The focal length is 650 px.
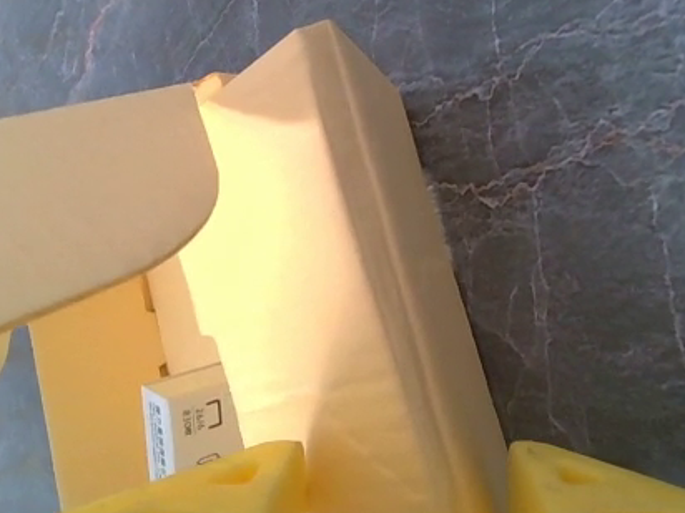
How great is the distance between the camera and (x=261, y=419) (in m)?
0.116

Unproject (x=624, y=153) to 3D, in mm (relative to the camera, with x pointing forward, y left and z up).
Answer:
(95, -43, 16)

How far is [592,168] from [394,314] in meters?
0.040

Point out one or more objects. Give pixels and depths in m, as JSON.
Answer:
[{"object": "tag", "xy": [190, 422], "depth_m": 0.178}, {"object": "paper box", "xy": [316, 301], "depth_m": 0.102}]

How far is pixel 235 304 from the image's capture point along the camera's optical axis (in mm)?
118

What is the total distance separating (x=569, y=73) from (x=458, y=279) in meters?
0.044

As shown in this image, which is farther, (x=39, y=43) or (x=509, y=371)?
(x=39, y=43)

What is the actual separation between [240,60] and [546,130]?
0.101m

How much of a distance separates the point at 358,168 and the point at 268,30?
0.086m

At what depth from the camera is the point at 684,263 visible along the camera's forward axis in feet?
0.295

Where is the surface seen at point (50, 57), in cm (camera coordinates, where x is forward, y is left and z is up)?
(30.8, 13.4, 9.2)

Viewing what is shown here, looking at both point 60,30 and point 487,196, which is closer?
point 487,196

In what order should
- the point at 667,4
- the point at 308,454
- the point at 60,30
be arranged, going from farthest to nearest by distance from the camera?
the point at 60,30
the point at 308,454
the point at 667,4

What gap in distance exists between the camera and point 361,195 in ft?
0.312

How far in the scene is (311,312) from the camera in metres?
0.103

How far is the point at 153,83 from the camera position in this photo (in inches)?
8.81

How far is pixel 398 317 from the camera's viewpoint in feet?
0.305

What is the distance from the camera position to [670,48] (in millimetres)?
87
